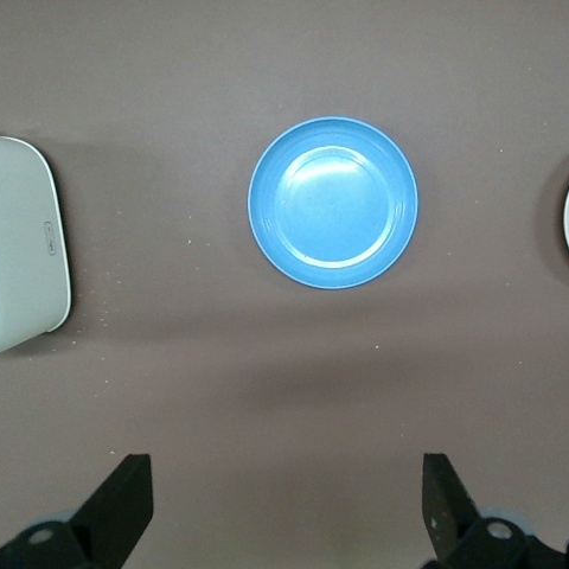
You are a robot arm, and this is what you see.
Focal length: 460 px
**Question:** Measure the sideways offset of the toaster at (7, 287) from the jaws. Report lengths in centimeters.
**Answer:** Something like 29.1 cm left.

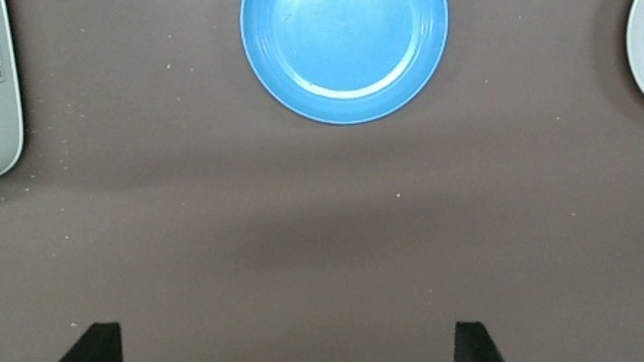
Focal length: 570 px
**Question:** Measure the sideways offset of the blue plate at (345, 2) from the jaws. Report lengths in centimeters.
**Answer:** Something like 2.8 cm right.

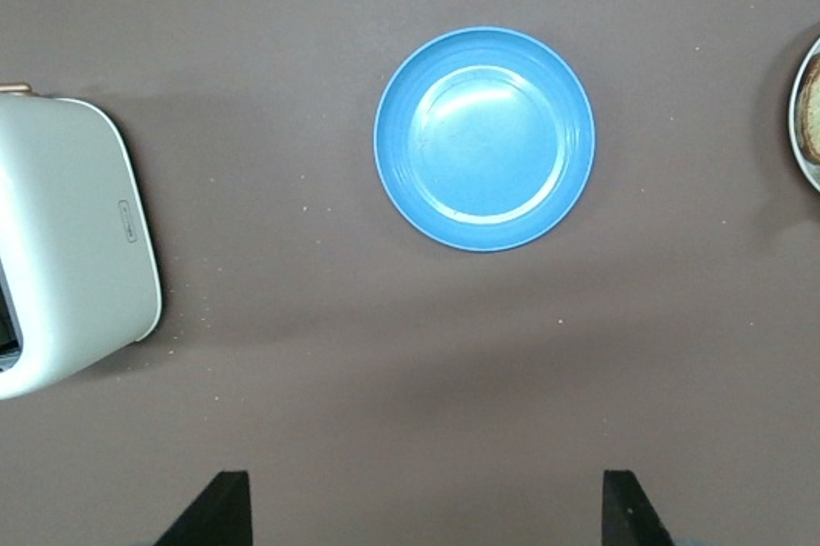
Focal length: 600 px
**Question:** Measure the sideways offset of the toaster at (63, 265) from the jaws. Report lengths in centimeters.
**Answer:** Something like 28.7 cm left.

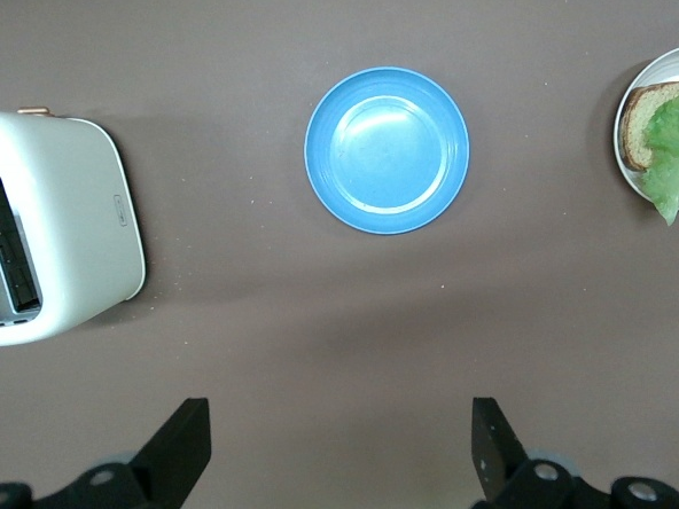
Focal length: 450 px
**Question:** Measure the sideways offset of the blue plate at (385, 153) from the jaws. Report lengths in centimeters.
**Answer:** Something like 2.8 cm right.

